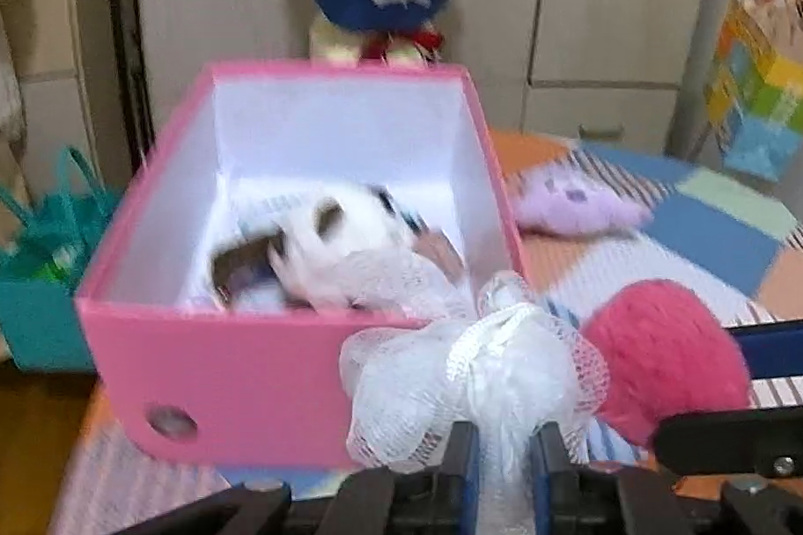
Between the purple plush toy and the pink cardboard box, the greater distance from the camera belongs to the purple plush toy.
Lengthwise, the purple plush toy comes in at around 10.6 centimeters.
